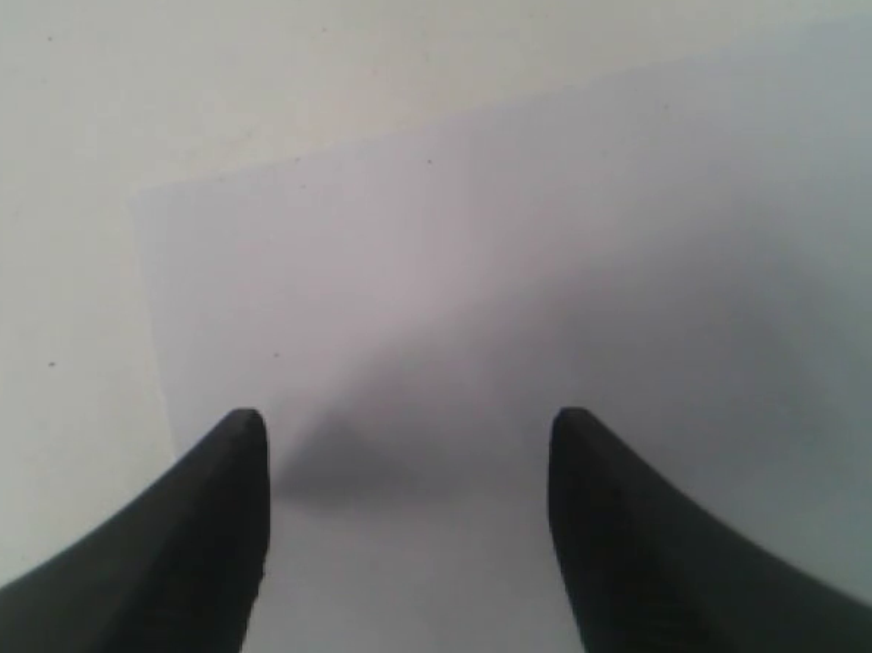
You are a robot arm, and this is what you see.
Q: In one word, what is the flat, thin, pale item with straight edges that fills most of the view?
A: Sheet
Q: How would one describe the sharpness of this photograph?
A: Soft and somewhat blurry.
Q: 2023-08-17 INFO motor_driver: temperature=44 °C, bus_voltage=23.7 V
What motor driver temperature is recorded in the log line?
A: The recorded motor driver temperature is 44 °C.
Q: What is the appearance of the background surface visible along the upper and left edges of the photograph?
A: Cream-coloured with small dark specks.
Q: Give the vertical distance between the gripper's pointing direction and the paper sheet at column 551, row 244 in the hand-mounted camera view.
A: 1.0 in up
